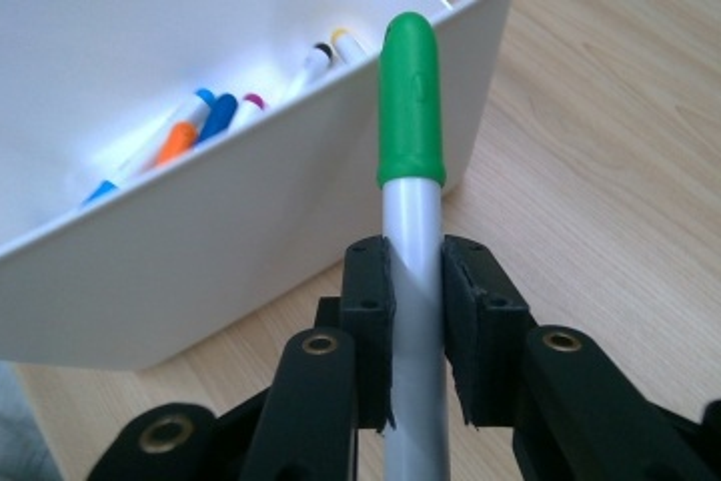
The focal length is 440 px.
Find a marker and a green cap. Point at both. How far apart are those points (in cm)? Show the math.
Marker: at (409, 175), depth ≈ 9.8 cm
Green cap: at (409, 93), depth ≈ 10.1 cm
Offset in the image plane ≈ 2.0 cm
Depth offset = 10.1 - 9.8 = 0.3 cm
Distance = √(offset in the image plane² + depth offset²) = √(2.0² + 0.3²) = 2.0 cm
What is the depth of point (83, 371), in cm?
24.6
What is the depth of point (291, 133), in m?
0.130
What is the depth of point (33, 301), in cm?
13.1
